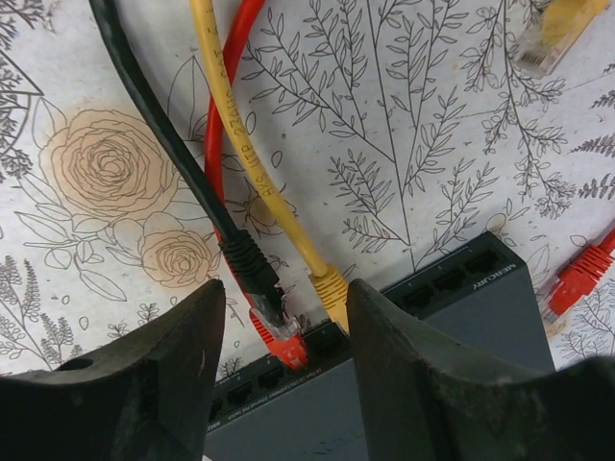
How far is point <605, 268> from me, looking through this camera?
It's about 19.7 cm away.
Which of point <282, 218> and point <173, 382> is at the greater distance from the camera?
It's point <282, 218>.
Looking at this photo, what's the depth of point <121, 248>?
Estimated at 14.8 cm.
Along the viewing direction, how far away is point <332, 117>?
Maybe 14.1 cm.
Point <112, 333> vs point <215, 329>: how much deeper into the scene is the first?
About 4.3 cm further away.
